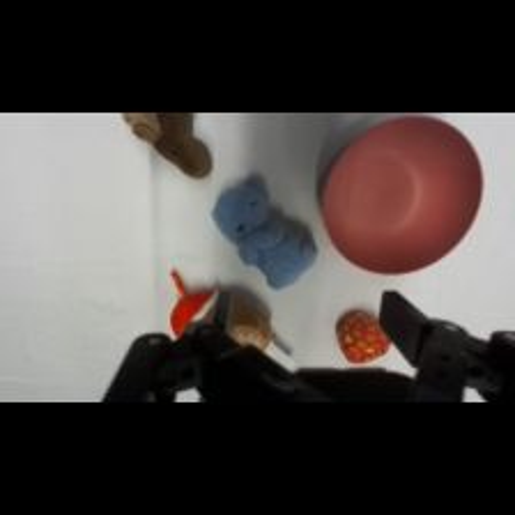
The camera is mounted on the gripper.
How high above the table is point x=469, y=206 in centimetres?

Its height is 5.5 centimetres.

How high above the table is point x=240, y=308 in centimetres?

Its height is 5.2 centimetres.

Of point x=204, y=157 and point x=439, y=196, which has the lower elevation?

It's point x=439, y=196.

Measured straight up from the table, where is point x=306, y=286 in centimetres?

It's 0.0 centimetres up.

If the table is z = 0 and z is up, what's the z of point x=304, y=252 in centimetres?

Its height is 5.2 centimetres.

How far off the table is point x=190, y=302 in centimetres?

It's 4.4 centimetres up.

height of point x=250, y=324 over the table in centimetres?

It's 6.6 centimetres up.

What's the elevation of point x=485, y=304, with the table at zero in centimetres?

Its height is 0.0 centimetres.

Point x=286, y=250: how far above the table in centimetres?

Its height is 5.4 centimetres.

